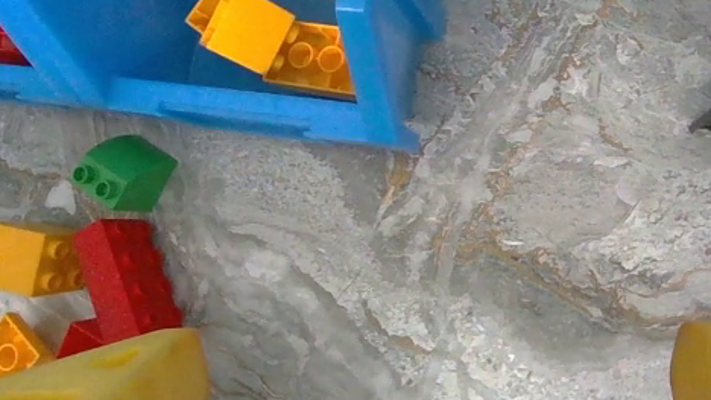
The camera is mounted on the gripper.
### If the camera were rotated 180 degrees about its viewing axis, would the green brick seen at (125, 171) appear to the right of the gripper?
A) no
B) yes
B

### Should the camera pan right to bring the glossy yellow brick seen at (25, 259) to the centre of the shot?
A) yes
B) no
B

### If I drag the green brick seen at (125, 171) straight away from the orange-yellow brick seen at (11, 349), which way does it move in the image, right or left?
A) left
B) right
B

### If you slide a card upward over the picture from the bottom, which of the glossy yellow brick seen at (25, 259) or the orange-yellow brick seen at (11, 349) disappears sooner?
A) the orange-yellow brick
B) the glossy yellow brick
A

